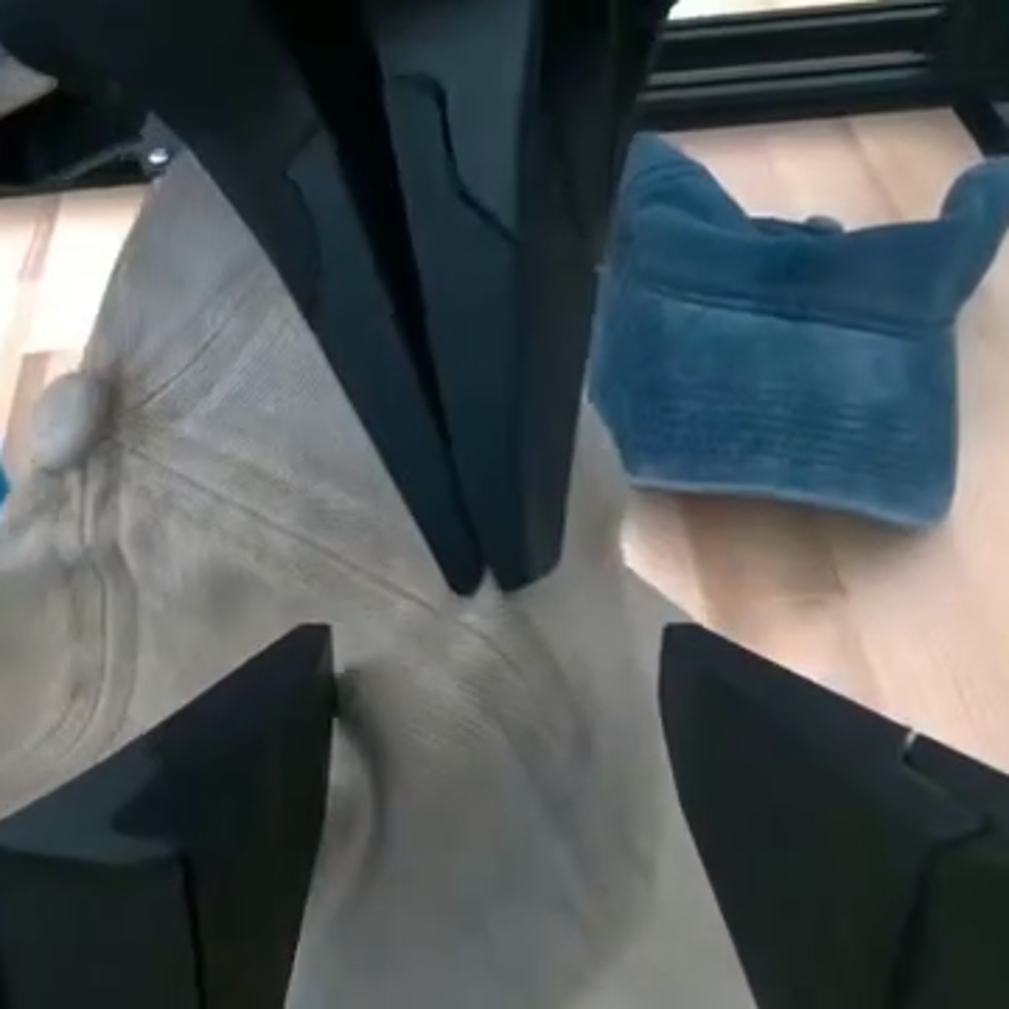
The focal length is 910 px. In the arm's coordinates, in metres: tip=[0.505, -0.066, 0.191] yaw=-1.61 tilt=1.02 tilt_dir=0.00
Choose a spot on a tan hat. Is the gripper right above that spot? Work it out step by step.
Tan hat: pixel (203, 522)
Spot straight below the gripper: (503, 686)
Offset right in the picture ~ -0.042 m
Offset up in the picture ~ 0.028 m
Picture right, in the arm's axes = (cos(yaw), sin(yaw)) = (cos(-1.61), sin(-1.61)) = (-0.039, -0.999)
Picture up, in the arm's axes = (-sin(yaw), cos(yaw)) = (0.999, -0.039)
Move = offset right * picture right + offset up * picture up = -0.042 * (-0.039, -0.999) + 0.028 * (0.999, -0.039) = (0.030, 0.041) m
Target = tip + move = (0.505, -0.066) + (0.030, 0.041) = (0.535, -0.025) m
Length of the move = sqrt(0.030**2 + 0.041**2) = 0.051 m
Lined up (within 0.02 m)? 0.051 >= 0.02, so no
